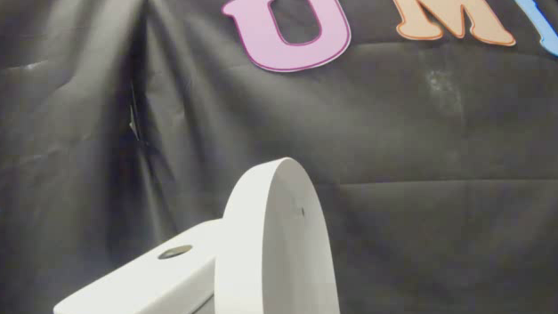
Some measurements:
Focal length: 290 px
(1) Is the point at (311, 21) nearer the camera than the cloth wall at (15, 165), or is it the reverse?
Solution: The cloth wall at (15, 165).
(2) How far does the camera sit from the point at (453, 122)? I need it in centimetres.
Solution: 60.7 cm.
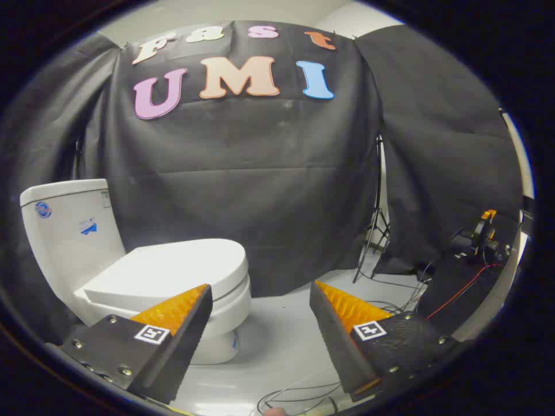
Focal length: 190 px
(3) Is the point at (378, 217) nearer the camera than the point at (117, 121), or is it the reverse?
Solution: The point at (117, 121).
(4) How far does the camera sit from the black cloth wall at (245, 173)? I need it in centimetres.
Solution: 77.5 cm.
